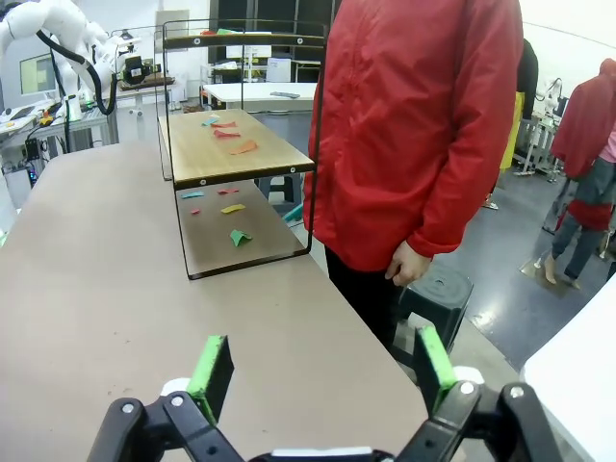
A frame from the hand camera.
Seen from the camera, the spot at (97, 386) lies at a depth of 326 mm.
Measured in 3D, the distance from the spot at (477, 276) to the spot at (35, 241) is 1982 mm.
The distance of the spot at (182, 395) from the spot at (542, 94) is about 4562 mm.
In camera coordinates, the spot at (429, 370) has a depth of 113 mm.
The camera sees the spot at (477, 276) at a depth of 1807 mm.
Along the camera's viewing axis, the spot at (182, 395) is 93 mm out.
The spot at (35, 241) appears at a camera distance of 547 mm.
